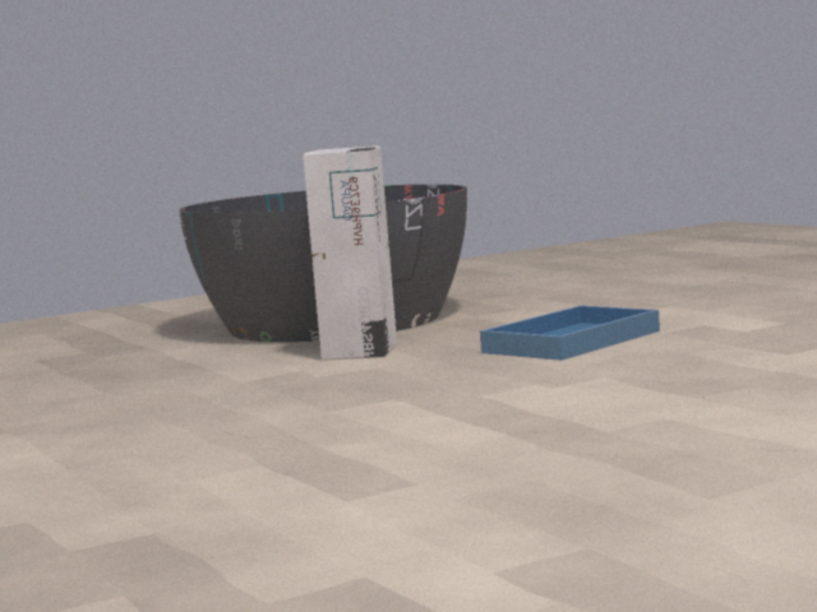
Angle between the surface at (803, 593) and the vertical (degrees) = 90
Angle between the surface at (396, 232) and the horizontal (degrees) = 82
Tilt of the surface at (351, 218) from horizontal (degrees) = 90
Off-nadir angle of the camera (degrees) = 82
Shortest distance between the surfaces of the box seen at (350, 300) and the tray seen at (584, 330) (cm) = 4.3
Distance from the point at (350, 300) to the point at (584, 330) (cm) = 10.4
